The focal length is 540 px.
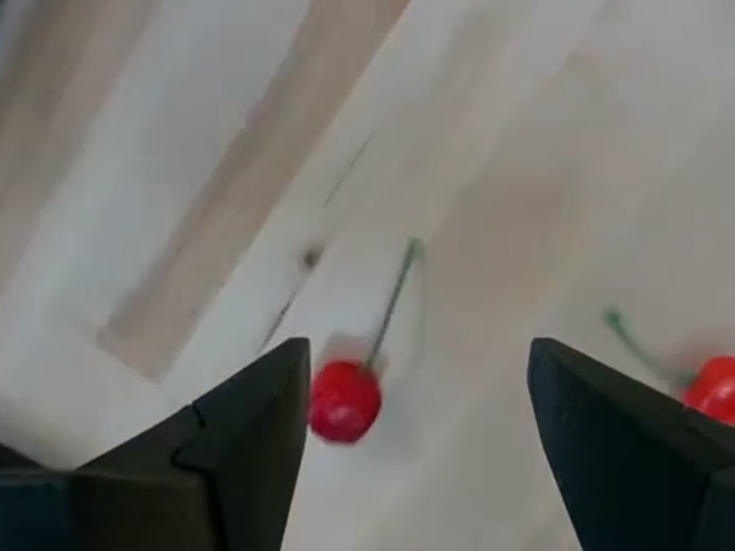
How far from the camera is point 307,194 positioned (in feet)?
0.510

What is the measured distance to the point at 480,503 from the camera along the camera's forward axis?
0.177m

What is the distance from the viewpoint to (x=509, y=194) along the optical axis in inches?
5.97

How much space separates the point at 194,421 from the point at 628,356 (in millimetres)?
137

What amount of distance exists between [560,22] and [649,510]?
0.122 m

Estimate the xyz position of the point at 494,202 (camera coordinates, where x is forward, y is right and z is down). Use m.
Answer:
(0.152, 0.036, -0.021)

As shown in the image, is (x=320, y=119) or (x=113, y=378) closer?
(x=320, y=119)

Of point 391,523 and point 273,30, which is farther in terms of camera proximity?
point 391,523

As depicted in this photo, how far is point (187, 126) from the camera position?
15.3 cm

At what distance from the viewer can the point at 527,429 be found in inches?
6.66

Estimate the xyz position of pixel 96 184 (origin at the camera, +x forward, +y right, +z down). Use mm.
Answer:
(159, -79, -27)

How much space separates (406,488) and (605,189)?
0.113 m

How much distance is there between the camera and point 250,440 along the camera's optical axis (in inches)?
2.73

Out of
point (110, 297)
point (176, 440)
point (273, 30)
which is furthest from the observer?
point (110, 297)

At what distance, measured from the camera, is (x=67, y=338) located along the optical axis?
17.2 cm

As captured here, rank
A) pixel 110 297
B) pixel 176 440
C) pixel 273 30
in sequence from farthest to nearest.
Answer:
pixel 110 297, pixel 273 30, pixel 176 440

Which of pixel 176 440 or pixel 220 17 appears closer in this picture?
pixel 176 440

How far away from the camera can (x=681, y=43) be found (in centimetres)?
13.9

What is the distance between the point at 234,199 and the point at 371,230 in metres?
0.041

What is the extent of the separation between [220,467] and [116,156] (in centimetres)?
12.4

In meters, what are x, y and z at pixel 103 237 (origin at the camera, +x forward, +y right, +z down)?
(0.163, -0.079, -0.011)

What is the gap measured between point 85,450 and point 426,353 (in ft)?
0.391

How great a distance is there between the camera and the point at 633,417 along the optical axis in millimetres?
71
